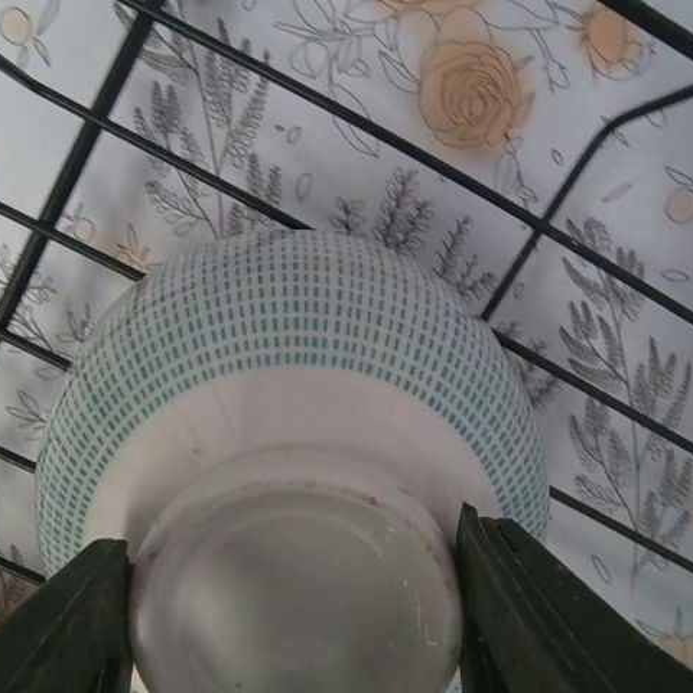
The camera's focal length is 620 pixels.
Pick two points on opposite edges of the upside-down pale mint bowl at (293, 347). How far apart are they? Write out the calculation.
Real size ~ 8.9 cm
Opposite edges: (39, 461), (542, 461)
Size in pixels = 542 - 39 = 503 px
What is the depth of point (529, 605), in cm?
6.7
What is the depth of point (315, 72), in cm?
15.7
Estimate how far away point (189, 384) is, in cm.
9.5
